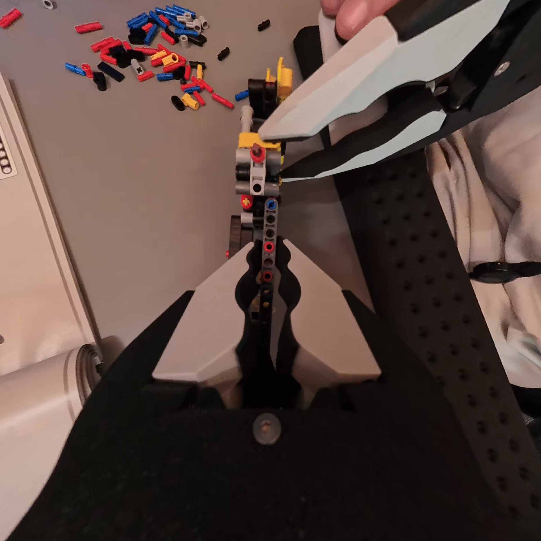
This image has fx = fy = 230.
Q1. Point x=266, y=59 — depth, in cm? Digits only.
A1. 25.8

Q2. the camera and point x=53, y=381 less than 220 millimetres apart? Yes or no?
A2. Yes.

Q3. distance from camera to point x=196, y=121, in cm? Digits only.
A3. 23.0

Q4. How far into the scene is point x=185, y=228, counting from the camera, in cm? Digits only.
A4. 20.7

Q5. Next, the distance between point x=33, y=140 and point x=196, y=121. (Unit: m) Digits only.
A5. 0.143

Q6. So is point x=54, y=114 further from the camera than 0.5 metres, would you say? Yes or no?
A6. No.

